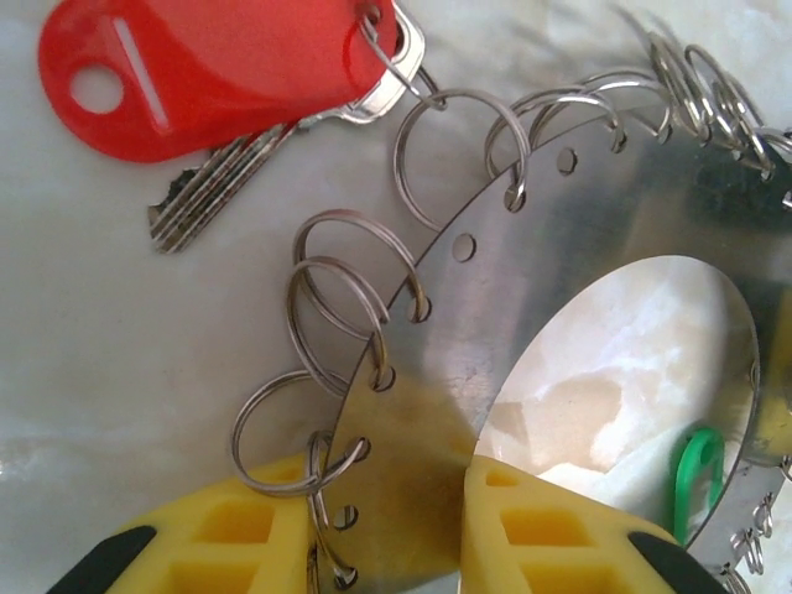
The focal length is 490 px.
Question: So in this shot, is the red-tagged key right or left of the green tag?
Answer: left

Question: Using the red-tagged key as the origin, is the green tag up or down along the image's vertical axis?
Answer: down

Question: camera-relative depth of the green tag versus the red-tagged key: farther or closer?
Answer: farther

